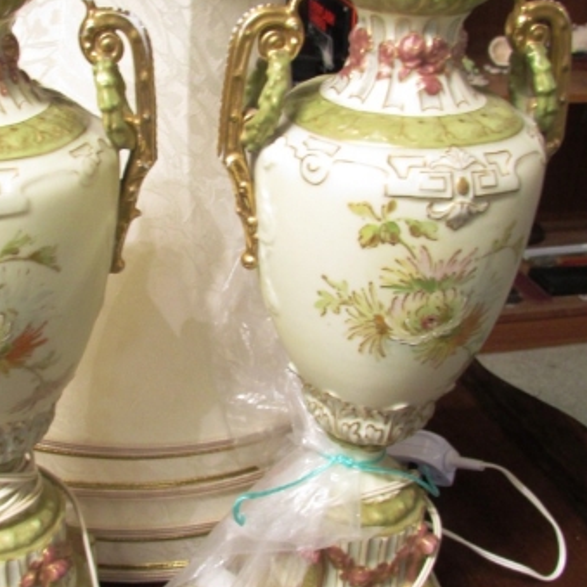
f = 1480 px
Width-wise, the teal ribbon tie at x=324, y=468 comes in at 0.5 cm.
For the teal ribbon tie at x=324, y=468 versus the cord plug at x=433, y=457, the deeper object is the cord plug.
